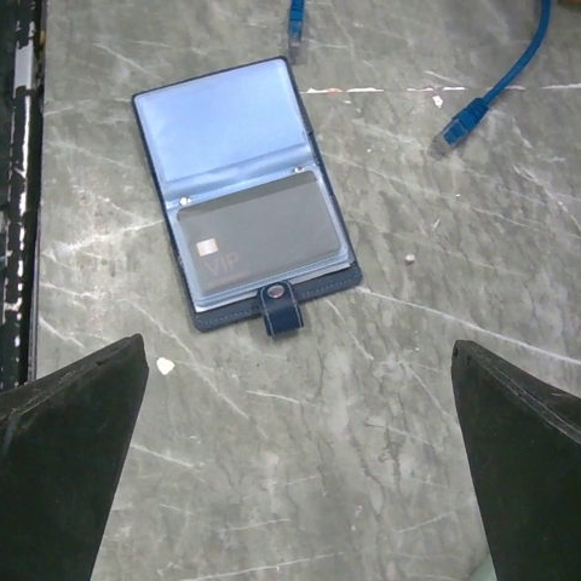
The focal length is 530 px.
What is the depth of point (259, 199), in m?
0.314
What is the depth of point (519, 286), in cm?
32.9
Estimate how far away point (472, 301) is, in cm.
32.5
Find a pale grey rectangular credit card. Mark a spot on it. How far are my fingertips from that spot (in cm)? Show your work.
Where the fingertips would meet: at (295, 354), depth: about 14.9 cm
Pale grey rectangular credit card: at (262, 230), depth: about 31.0 cm
Forward = object depth - fingertip depth = 31.0 - 14.9 = 16.1 cm
Right of the fingertips: about -2.6 cm
Down from the fingertips: about -5.3 cm
Distance = sqrt(forward^2 + right^2 + down^2) = sqrt(16.1^2 + (-2.6)^2 + (-5.3)^2) = 17.1 cm
